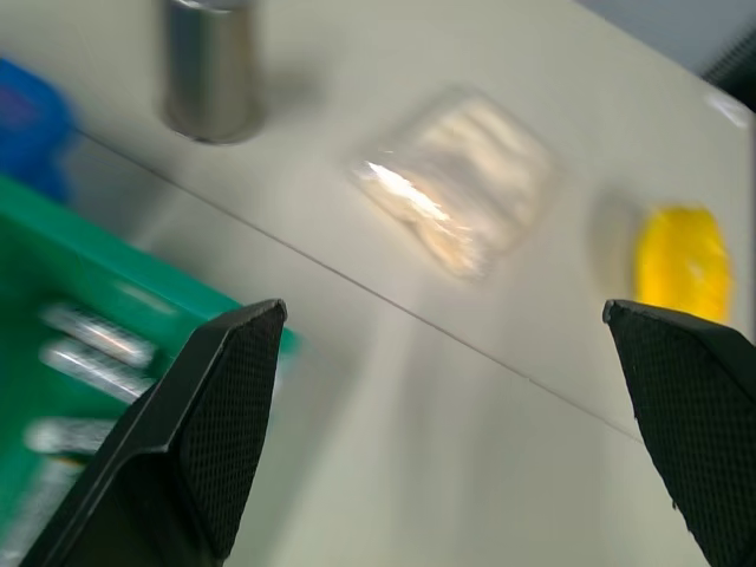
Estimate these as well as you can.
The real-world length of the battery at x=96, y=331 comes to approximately 0.052 meters.
